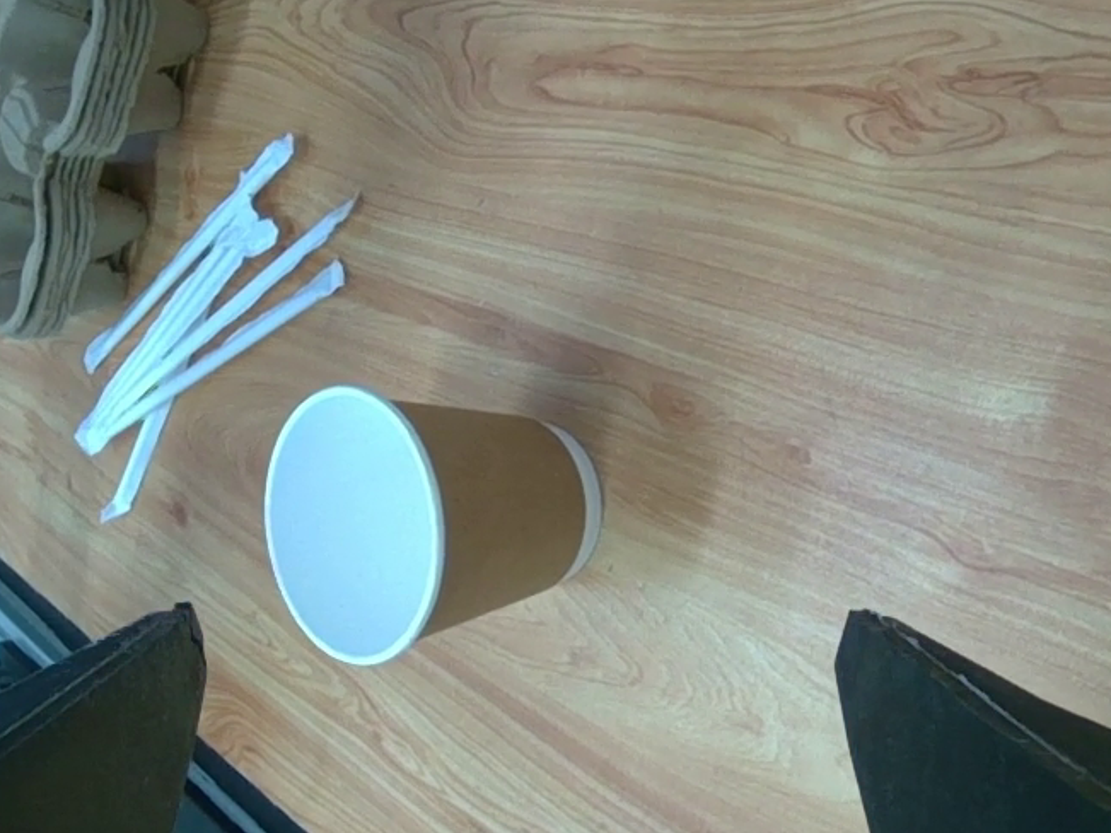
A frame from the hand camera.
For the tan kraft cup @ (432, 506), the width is 76 mm.
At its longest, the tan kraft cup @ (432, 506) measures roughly 113 mm.
